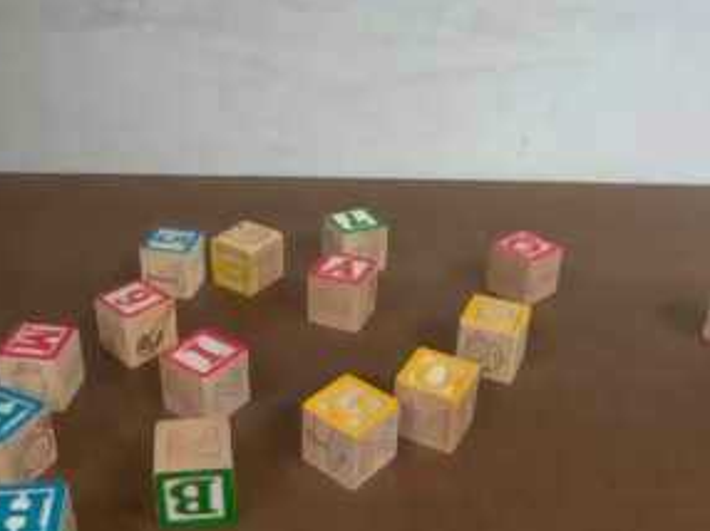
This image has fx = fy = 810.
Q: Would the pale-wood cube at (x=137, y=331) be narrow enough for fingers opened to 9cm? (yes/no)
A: Yes.
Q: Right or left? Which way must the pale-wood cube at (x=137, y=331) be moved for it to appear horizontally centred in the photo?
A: Right.
